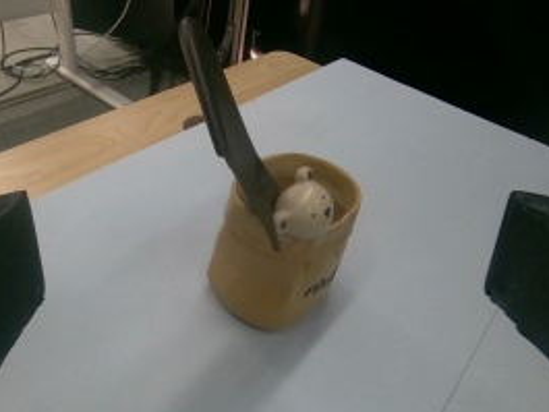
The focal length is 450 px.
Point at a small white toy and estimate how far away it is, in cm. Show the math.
Location: (305, 203)
Endpoints: (303, 166), (303, 239)
Span in the image = 239 − 166 = 73 px
True span ≈ 3.4 cm
Distance from the camera = focal length × true span ÷ span in the image = 450 × 3.4 ÷ 73 = 21.0 cm
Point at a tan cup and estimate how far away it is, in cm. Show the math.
Location: (270, 284)
Endpoints: (224, 220), (337, 261)
Span in the image = √((337 − 224)² + (261 − 220)²) = 120 px
True span ≈ 6.7 cm
Distance from the camera = focal length × true span ÷ span in the image = 450 × 6.7 ÷ 120 = 25.1 cm
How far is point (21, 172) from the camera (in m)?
0.388
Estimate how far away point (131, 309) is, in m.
0.275
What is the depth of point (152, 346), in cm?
25.8
